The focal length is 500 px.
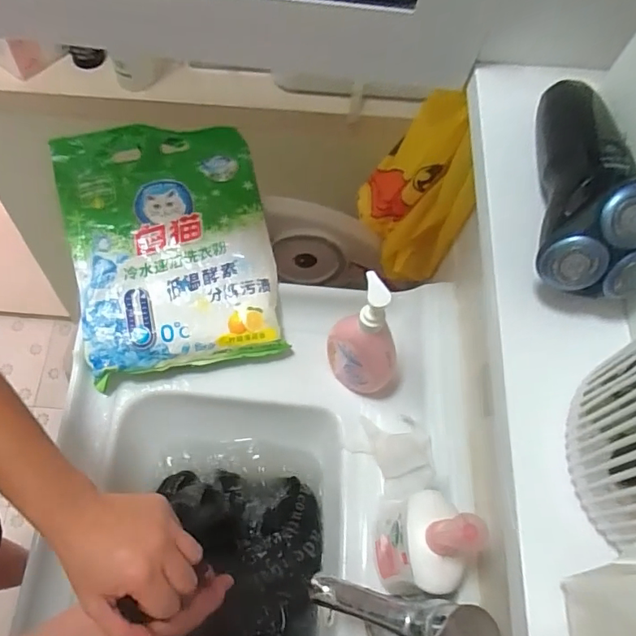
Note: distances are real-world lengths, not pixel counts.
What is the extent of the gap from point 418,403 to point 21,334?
130.5cm

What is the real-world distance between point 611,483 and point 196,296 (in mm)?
490

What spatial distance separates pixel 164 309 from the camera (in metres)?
0.618

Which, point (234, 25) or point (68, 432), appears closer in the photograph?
point (234, 25)

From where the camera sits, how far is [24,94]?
0.792m

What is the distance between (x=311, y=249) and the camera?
0.784m

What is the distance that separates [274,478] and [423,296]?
31.2 cm

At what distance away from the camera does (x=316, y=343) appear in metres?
0.679

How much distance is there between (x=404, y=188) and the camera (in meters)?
0.709

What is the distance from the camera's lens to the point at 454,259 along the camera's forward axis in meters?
0.748

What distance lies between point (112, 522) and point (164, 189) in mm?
449

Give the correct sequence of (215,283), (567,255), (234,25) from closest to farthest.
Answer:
(567,255) < (234,25) < (215,283)

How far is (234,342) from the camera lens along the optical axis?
0.630 m

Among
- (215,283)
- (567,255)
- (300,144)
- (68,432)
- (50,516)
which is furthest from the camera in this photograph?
(300,144)

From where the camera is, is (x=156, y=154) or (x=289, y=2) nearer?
(x=289, y=2)

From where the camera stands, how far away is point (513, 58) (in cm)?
41.3

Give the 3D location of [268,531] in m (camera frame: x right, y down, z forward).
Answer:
(-0.064, 0.276, 0.609)

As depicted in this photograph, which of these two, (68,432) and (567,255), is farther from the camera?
(68,432)

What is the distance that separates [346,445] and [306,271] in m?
0.309

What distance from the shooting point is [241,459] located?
0.657 meters

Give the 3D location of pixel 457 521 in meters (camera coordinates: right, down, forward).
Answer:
(0.115, 0.172, 0.422)

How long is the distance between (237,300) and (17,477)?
1.156 feet

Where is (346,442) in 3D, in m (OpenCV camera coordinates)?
(0.033, 0.160, 0.630)
